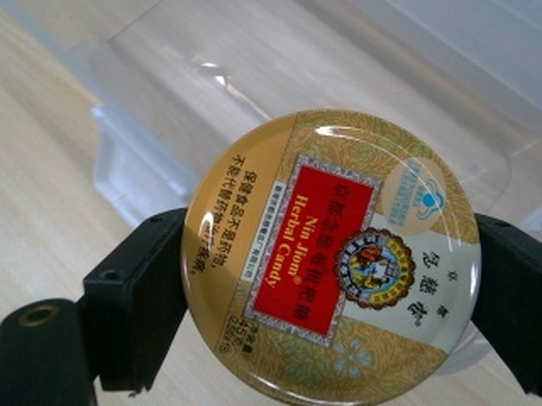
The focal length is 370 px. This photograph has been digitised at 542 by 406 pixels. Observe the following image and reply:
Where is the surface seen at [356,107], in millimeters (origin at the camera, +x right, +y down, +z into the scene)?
(66, -73, 279)

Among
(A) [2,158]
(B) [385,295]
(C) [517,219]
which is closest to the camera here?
(B) [385,295]

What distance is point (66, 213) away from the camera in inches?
10.30

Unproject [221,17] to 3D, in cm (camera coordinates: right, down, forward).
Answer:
(-4.1, -15.4, 30.6)

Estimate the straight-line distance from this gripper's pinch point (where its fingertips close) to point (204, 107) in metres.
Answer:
0.199

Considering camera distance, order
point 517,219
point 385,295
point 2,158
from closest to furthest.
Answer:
point 385,295 → point 517,219 → point 2,158

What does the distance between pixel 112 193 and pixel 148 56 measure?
0.466 feet

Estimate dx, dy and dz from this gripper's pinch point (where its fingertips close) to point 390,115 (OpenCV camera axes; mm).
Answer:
(78, -73, 164)

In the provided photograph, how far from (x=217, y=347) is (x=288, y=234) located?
0.085 ft

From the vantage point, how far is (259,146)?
7.7cm

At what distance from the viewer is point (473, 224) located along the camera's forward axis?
2.78 inches

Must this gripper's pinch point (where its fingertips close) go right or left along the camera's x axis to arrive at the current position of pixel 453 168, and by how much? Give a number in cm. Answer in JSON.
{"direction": "right", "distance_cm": 11.9}

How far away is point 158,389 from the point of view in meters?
0.227

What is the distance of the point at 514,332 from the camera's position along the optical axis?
2.77 inches

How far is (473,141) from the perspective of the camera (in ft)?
0.878

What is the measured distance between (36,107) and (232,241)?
28.4cm

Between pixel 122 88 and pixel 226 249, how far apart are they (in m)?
0.258

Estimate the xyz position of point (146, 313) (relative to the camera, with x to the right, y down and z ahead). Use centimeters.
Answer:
(-2.2, 2.0, 6.8)

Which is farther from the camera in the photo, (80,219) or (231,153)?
(80,219)

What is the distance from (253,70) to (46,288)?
0.214m

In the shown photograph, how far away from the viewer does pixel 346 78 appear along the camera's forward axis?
286 millimetres

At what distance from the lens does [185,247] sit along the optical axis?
76mm

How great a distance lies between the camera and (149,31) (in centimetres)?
30.4

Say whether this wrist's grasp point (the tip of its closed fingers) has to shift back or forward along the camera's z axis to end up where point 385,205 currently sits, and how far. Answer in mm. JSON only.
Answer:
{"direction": "back", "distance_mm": 39}

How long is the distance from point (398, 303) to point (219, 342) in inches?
1.40

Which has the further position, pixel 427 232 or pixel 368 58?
pixel 368 58
